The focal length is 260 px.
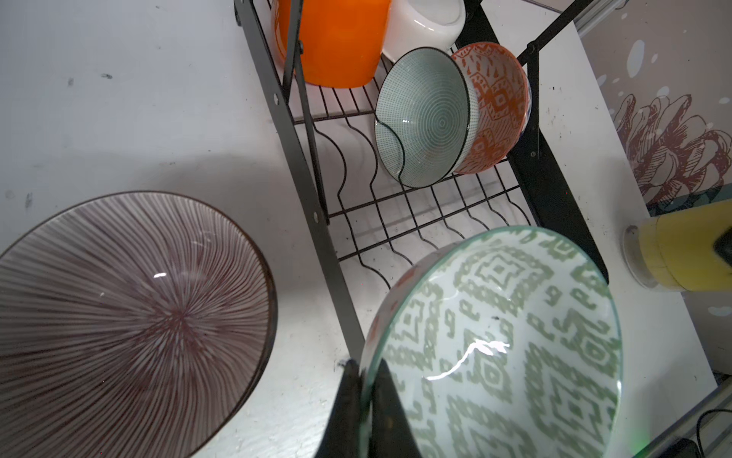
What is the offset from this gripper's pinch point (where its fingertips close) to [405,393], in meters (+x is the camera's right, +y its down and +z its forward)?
(0.021, 0.026, 0.030)

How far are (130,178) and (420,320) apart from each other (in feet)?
0.792

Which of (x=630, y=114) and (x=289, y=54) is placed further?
(x=630, y=114)

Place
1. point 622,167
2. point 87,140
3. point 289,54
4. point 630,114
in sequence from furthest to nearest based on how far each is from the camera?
point 630,114, point 622,167, point 87,140, point 289,54

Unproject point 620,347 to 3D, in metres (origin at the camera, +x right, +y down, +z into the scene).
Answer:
(0.108, 0.049, 0.108)

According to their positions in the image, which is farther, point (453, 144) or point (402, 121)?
point (402, 121)

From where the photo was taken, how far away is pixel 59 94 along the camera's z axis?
0.665 feet

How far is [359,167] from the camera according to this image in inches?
10.98

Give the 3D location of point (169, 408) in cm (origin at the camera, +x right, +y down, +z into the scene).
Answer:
(-9.9, 8.8, 13.1)

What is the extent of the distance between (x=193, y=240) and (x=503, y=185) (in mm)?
349

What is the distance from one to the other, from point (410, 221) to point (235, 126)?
0.646 ft

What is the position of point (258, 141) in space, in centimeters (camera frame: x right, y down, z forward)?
(-10.3, -7.4, 24.9)

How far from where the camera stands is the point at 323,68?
0.244 meters

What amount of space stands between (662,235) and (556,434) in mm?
435

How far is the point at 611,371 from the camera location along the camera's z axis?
0.364ft

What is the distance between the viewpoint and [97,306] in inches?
5.45

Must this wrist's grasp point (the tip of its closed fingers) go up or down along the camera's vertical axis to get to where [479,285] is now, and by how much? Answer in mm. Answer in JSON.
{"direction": "up", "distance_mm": 21}

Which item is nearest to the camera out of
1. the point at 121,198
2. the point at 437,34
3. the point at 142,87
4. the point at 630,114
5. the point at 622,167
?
the point at 121,198

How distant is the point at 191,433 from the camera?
0.113m

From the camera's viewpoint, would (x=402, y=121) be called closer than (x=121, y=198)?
No

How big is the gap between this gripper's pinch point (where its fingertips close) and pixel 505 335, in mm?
89

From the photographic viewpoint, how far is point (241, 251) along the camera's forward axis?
0.450ft

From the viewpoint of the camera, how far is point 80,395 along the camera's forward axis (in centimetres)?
12.2

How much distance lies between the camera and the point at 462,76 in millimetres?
195

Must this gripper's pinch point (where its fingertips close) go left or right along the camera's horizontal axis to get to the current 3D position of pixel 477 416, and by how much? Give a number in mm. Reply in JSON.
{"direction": "right", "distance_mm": 58}

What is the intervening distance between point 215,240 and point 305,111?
0.095 metres

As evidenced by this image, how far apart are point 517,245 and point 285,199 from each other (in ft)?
0.647
